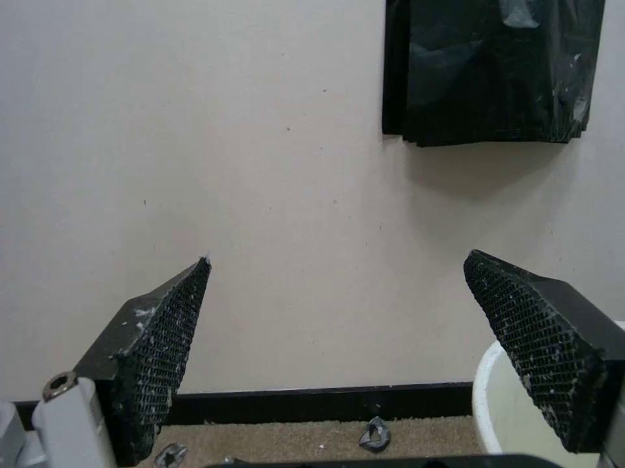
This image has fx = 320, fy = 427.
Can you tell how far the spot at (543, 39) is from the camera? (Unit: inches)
15.0in
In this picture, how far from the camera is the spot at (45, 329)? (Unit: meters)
0.624m
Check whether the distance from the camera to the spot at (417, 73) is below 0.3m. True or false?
False
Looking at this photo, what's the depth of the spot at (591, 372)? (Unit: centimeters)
7.4cm
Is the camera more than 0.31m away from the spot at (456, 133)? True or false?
True
